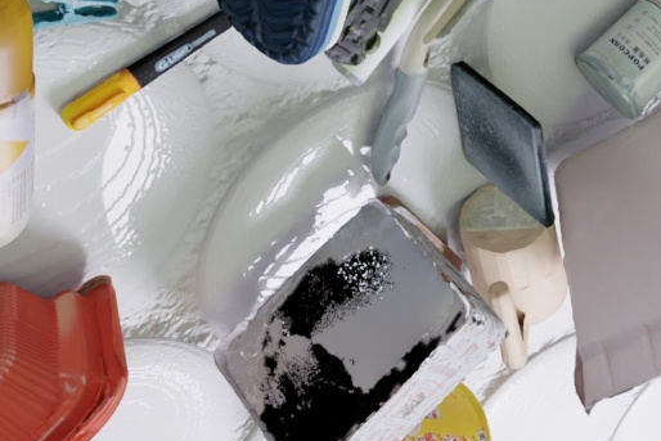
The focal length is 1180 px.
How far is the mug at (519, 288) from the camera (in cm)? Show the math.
Edges: (473, 191), (525, 362)
True size parallel to the image plane ~ 15.2 cm
Apparent size = sqrt((525 - 473)**2 + (362 - 191)**2) = 179 px
Depth = focal length * true size / apparent size = 1180 * 15.2 / 179 = 100.2 cm
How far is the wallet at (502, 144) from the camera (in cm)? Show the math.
Edges: (453, 63), (551, 225)
True size parallel to the image plane ~ 14.6 cm
Apparent size = sqrt((551 - 453)**2 + (225 - 63)**2) = 189 px
Depth = focal length * true size / apparent size = 1180 * 14.6 / 189 = 91.2 cm
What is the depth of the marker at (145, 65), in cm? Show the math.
Edges: (65, 125), (226, 16)
True size parallel to the image plane ~ 12.1 cm
Apparent size = sqrt((226 - 65)**2 + (125 - 16)**2) = 194 px
Depth = focal length * true size / apparent size = 1180 * 12.1 / 194 = 73.6 cm
